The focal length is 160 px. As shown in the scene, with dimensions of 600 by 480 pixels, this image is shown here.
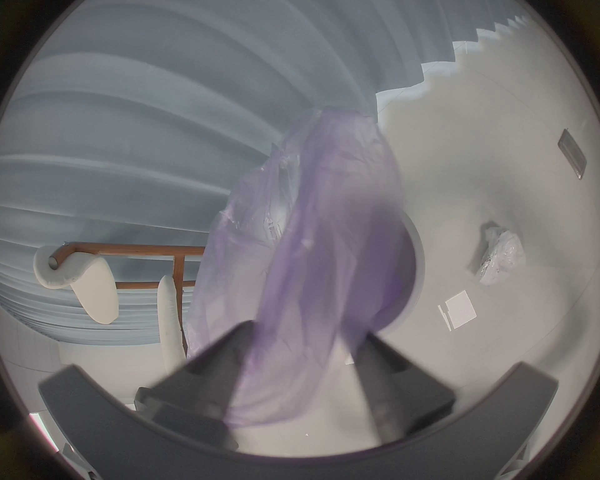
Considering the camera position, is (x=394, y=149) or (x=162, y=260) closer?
(x=394, y=149)

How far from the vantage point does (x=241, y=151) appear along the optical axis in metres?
0.394

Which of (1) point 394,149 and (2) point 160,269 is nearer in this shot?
(1) point 394,149

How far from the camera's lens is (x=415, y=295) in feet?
0.462

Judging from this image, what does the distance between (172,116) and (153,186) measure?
197 mm

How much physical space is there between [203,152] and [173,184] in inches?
5.44

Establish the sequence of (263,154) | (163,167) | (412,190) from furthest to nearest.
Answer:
1. (263,154)
2. (412,190)
3. (163,167)

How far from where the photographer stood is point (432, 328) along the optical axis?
27.9cm

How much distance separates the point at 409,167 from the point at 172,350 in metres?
0.694

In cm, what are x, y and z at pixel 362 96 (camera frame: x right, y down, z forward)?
(16.6, -37.0, 31.3)

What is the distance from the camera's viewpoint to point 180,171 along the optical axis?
307mm

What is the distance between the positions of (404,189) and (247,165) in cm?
43.4

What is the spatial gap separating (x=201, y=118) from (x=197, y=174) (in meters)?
0.138

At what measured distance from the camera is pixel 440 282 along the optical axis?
28.6 centimetres

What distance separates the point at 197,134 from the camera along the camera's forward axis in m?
0.302

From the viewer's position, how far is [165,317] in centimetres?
25.8

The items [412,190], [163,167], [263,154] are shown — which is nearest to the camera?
[163,167]

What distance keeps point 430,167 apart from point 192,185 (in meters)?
0.621

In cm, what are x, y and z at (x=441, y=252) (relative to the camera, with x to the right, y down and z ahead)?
(32.8, 2.9, 29.5)

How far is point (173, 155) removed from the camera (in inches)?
11.11

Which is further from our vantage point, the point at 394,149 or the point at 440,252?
the point at 394,149

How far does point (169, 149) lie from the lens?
27.2 cm

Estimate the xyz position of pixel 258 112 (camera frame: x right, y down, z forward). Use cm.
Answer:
(-8.0, -25.7, 26.7)
